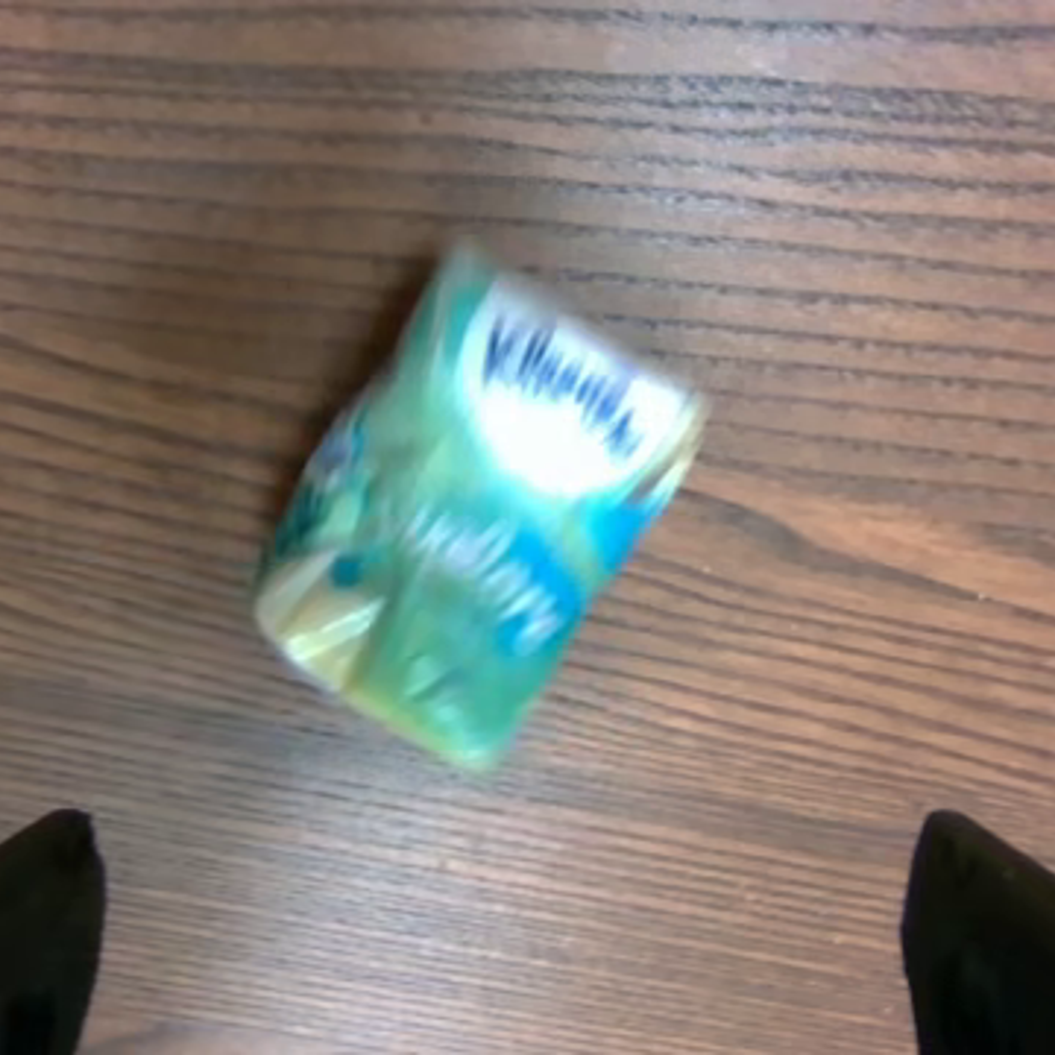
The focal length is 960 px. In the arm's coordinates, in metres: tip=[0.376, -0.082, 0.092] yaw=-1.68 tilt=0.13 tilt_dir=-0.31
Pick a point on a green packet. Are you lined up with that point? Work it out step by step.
Green packet: at (499, 467)
Where the gripper would land: (450, 607)
Offset right in the picture: about 0.007 m
Offset up in the picture: about 0.024 m
Picture right, in the arm's axes = (cos(yaw), sin(yaw)) = (cos(-1.68), sin(-1.68)) = (-0.109, -0.994)
Picture up, in the arm's axes = (-sin(yaw), cos(yaw)) = (0.994, -0.109)
Move = offset right * picture right + offset up * picture up = 0.007 * (-0.109, -0.994) + 0.024 * (0.994, -0.109) = (0.023, -0.010) m
New position = tip + move = (0.376, -0.082) + (0.023, -0.010) = (0.399, -0.092) m
Length of the move = sqrt(0.023^2 + (-0.010)^2) = 0.025 m
Lined up (within 0.02 m)? 0.025 >= 0.02, so no
